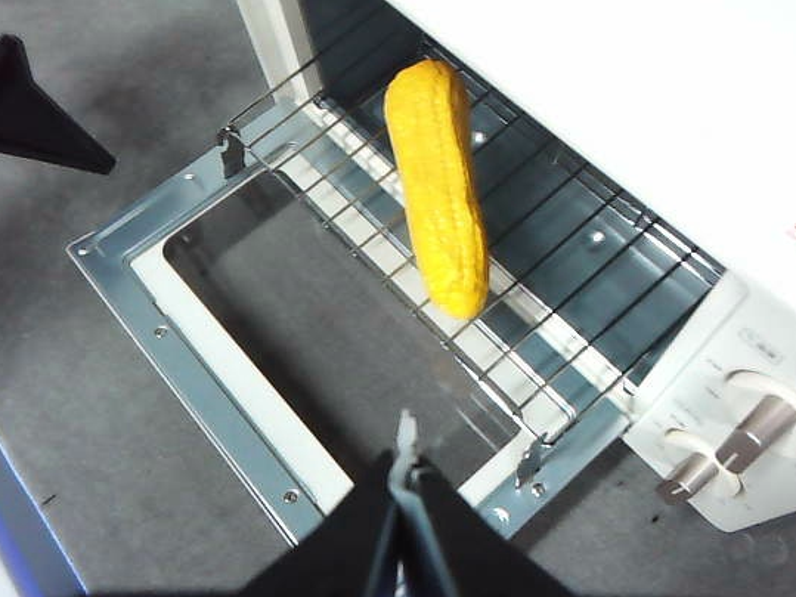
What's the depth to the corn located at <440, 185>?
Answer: 30.0 centimetres
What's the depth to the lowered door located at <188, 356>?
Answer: 35.6 centimetres
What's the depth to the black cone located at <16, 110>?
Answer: 33.2 centimetres
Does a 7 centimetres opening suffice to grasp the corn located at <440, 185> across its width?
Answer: yes
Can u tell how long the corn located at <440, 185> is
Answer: 12.7 centimetres
